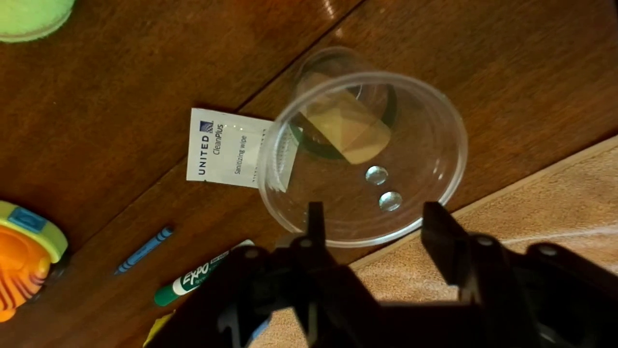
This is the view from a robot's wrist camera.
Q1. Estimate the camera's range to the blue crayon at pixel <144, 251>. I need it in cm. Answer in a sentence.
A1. The blue crayon at pixel <144, 251> lies at roughly 32.0 centimeters from the camera.

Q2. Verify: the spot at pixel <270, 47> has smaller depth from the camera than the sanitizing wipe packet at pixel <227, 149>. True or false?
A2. true

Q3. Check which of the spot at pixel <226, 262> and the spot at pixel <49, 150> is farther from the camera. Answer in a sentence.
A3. Of the spot at pixel <226, 262> and the spot at pixel <49, 150>, the one sitting further away is the spot at pixel <49, 150>.

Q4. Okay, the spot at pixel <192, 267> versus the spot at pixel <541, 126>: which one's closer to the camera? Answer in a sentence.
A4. For the spot at pixel <192, 267> versus the spot at pixel <541, 126>, closer to the camera is the spot at pixel <541, 126>.

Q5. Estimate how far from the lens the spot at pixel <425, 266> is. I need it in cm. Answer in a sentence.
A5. The spot at pixel <425, 266> appears at a camera distance of 37.4 centimeters.

